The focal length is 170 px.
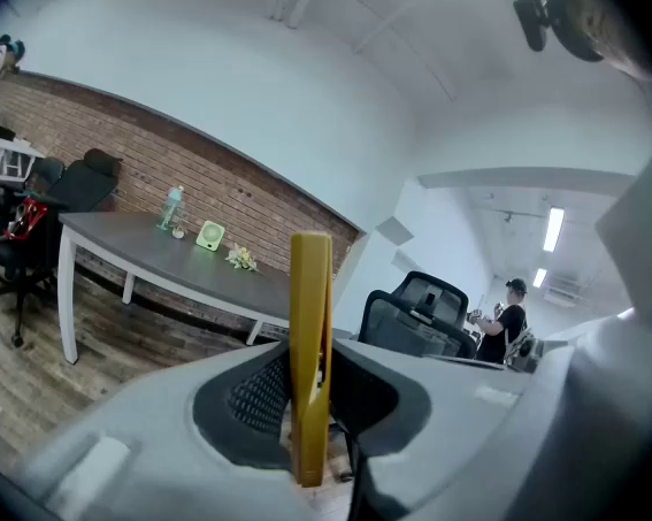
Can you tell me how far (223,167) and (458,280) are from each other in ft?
12.44

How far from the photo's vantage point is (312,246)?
87 mm

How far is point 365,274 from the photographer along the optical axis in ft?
5.38

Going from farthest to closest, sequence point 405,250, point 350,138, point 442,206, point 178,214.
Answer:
point 442,206 > point 405,250 > point 350,138 > point 178,214

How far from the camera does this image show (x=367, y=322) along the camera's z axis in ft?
2.69

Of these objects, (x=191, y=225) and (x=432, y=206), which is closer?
(x=191, y=225)

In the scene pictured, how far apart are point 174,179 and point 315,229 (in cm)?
119.8

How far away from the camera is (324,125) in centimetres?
119.7

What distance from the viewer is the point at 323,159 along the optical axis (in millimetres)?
1263

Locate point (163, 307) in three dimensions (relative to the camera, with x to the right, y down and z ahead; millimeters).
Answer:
(-1300, 395, 1048)

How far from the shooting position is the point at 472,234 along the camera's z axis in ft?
9.19

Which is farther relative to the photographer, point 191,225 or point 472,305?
point 472,305

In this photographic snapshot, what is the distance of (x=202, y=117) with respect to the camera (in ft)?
2.60

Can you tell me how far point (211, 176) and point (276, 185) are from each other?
1.657 ft

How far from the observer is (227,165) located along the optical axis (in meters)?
1.06

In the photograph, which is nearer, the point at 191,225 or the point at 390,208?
the point at 191,225

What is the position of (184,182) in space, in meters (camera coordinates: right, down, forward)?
(-1.006, -0.561, 0.949)

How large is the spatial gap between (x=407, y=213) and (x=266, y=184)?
126.9cm

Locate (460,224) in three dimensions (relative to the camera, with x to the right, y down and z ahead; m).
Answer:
(2.263, -0.580, 2.506)

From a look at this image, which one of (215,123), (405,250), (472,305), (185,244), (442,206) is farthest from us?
(472,305)

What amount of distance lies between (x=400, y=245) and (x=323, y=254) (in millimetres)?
1877

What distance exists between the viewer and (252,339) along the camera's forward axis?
1.43 meters

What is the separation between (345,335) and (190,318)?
4.587 feet
